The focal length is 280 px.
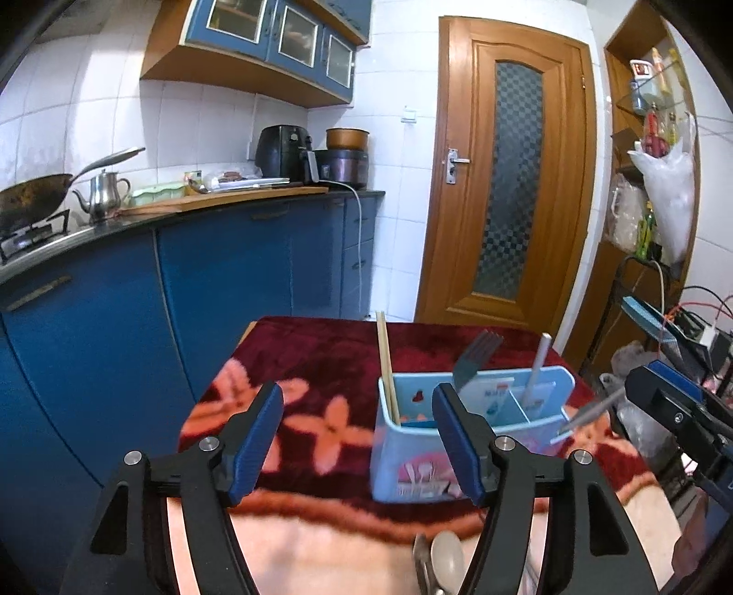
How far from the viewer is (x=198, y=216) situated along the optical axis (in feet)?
1.771

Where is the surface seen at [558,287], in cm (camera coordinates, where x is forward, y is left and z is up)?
(123.3, -105.1, 13.8)

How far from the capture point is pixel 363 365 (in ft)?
1.285

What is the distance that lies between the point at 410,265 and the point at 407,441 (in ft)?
4.836

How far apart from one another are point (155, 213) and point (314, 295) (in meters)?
0.727

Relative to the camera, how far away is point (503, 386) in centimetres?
22.9

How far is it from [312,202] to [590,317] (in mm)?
1312

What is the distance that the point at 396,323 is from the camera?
50.6cm

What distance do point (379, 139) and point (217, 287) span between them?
3.997 feet

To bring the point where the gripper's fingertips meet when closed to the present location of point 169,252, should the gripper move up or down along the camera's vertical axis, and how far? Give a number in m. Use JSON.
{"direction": "up", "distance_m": 0.166}

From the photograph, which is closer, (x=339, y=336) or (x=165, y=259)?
(x=339, y=336)

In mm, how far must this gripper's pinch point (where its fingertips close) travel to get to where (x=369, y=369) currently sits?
257

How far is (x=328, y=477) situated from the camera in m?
0.234

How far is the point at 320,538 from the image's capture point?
174 millimetres

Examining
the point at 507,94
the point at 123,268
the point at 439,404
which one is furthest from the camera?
the point at 507,94

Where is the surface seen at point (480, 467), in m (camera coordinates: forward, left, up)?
(0.067, -0.034, -0.044)

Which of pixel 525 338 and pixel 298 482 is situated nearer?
pixel 298 482

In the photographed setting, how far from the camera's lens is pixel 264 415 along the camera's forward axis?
0.094m

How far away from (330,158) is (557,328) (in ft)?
4.981

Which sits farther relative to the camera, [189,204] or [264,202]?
[264,202]

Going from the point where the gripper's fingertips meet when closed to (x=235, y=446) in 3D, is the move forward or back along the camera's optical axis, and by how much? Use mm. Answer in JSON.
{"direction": "back", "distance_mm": 58}

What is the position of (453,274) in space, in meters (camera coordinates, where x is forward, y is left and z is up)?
(1.415, -0.483, 0.202)

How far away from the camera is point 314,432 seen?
0.915 ft

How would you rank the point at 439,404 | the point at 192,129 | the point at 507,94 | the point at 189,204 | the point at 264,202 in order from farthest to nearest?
the point at 507,94 > the point at 192,129 > the point at 264,202 > the point at 189,204 > the point at 439,404

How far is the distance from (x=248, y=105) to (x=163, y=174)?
560mm

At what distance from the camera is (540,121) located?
93.4 centimetres

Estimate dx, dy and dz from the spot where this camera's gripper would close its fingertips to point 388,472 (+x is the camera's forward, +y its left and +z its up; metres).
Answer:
(0.062, -0.021, -0.088)
